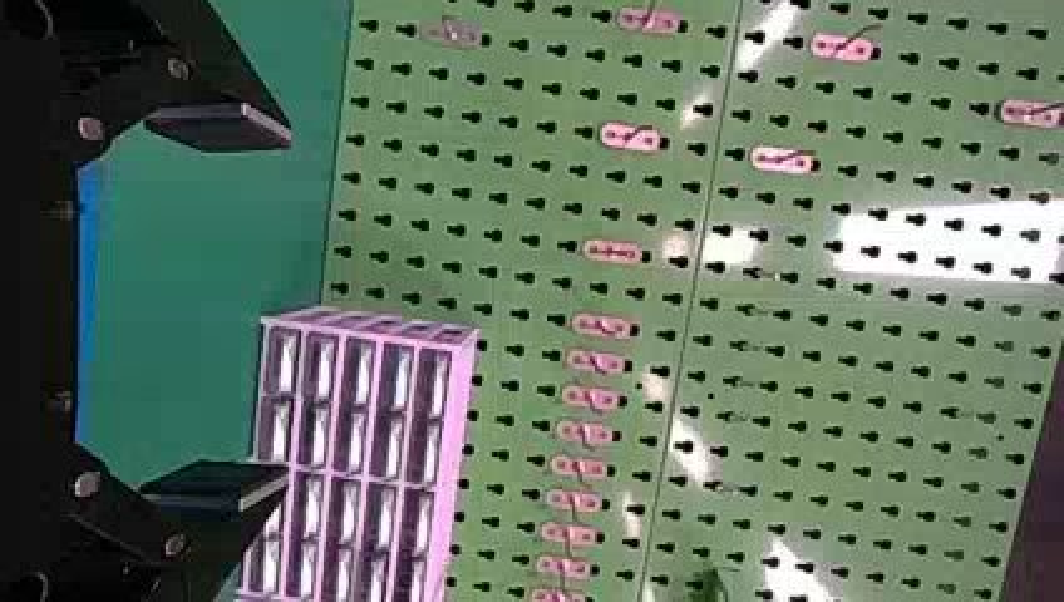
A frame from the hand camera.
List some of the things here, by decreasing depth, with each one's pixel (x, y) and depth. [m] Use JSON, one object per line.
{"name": "pink pegboard hook", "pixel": [565, 568], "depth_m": 0.766}
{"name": "pink pegboard hook", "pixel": [558, 533], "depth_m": 0.760}
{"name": "pink pegboard hook", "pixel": [588, 502], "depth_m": 0.755}
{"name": "pink pegboard hook", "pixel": [565, 465], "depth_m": 0.752}
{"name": "pink pegboard hook", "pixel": [590, 435], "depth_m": 0.746}
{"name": "pink pegboard hook", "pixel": [575, 395], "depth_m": 0.744}
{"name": "pink pegboard hook", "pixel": [601, 362], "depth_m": 0.737}
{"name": "pink pegboard hook", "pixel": [590, 324], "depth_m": 0.732}
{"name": "pink pegboard hook", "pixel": [628, 254], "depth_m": 0.723}
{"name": "green pegboard", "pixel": [766, 304], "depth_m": 0.721}
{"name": "pink pegboard hook", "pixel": [621, 136], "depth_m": 0.705}
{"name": "pink pegboard hook", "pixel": [794, 161], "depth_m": 0.702}
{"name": "pink pegboard hook", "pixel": [447, 31], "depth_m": 0.701}
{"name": "pink pegboard hook", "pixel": [829, 46], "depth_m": 0.688}

